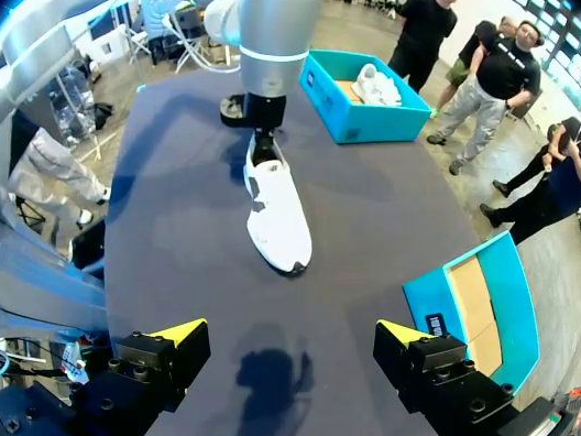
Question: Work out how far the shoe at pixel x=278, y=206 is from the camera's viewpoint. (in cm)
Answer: about 41 centimeters

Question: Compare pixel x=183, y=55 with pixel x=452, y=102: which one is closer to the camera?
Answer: pixel x=452, y=102

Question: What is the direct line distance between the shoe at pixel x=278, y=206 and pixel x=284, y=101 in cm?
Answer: about 18 centimeters

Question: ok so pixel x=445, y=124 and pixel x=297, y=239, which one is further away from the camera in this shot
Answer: pixel x=445, y=124

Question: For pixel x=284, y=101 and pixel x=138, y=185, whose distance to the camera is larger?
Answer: pixel x=138, y=185

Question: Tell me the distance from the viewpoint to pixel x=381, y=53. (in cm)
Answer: about 302 centimeters

